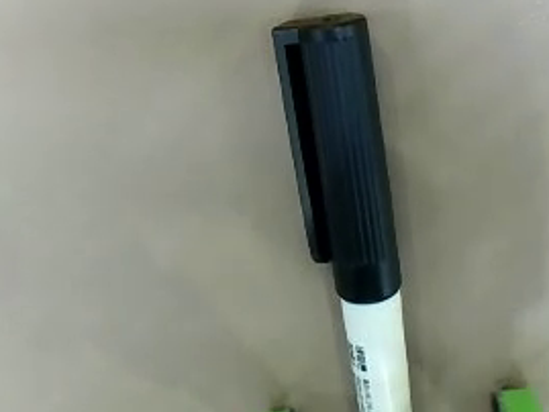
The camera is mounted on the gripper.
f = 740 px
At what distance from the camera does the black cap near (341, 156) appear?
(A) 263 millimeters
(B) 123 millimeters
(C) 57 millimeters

(B) 123 millimeters

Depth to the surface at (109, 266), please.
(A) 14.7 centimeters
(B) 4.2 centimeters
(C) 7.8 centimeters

(A) 14.7 centimeters

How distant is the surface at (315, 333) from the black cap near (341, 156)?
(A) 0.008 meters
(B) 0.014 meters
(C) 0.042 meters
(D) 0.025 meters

(C) 0.042 meters

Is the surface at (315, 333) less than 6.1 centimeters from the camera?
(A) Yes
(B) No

(B) No

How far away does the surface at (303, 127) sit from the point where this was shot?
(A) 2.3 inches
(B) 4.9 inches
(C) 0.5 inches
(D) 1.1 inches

(B) 4.9 inches

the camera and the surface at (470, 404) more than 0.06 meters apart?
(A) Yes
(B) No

(A) Yes

